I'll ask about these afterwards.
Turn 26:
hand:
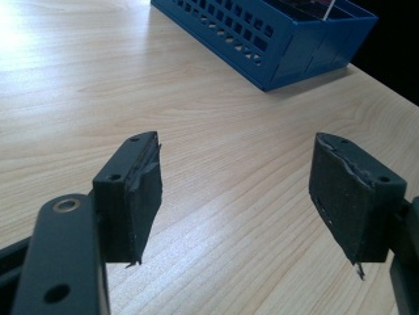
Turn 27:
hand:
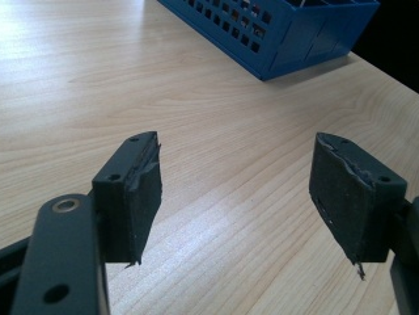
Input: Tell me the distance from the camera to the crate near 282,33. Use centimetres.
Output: The camera sees the crate near 282,33 at a depth of 30.8 centimeters.
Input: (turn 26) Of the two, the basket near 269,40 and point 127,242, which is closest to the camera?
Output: Comparing the basket near 269,40 and point 127,242, the smaller distance from the camera belongs to point 127,242.
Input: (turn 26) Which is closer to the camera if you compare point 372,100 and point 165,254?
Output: Comparing how far point 372,100 and point 165,254 are from the camera, the nearer is point 165,254.
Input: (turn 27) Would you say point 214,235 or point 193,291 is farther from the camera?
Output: Measured from the camera, the farther of point 214,235 and point 193,291 is point 214,235.
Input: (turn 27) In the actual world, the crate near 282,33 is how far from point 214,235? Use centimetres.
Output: A straight line from the crate near 282,33 to point 214,235 would be 23.4 centimeters long.
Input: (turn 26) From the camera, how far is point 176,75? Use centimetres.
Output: Relative to the camera, point 176,75 sits at a depth of 33.0 centimeters.
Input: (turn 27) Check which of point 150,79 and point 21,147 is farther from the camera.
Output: Looking at point 150,79 and point 21,147, the one further back is point 150,79.
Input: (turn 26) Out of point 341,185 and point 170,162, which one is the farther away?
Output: As for point 341,185 and point 170,162, the farther away is point 170,162.
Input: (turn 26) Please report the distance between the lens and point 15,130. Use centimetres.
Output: From the lens, point 15,130 is about 21.7 centimeters away.
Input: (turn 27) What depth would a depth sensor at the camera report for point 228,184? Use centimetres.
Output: Point 228,184 has a depth from the camera of 22.4 centimeters.
